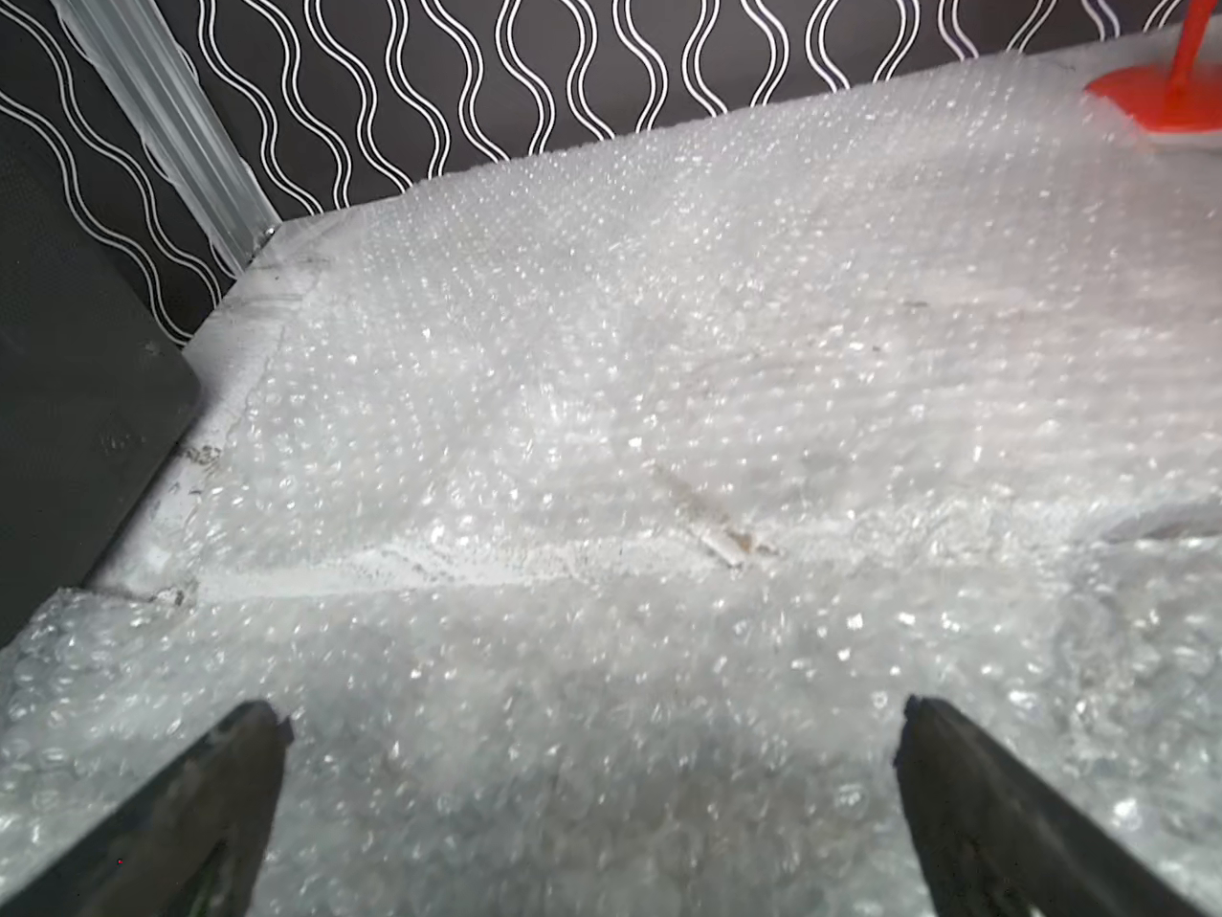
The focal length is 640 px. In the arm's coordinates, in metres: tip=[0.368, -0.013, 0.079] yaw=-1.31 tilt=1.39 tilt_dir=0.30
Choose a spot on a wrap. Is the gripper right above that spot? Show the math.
Wrap: pixel (689, 332)
Where the gripper would land: (671, 910)
Error right in the picture ≈ 0.026 m
Error up in the picture ≈ 0.184 m
Picture right, in the arm's axes = (cos(yaw), sin(yaw)) = (cos(-1.31), sin(-1.31)) = (0.258, -0.966)
Picture up, in the arm's axes = (-sin(yaw), cos(yaw)) = (0.966, 0.258)
Move = error right × picture right + error up × picture up = 0.026 × (0.258, -0.966) + 0.184 × (0.966, 0.258) = (0.184, 0.022) m
Goal = tip + move = (0.368, -0.013) + (0.184, 0.022) = (0.552, 0.009) m
Length of the move = √(0.184² + 0.022²) = 0.185 m
Lined up (within 0.02 m)? 0.185 ≥ 0.02, so no
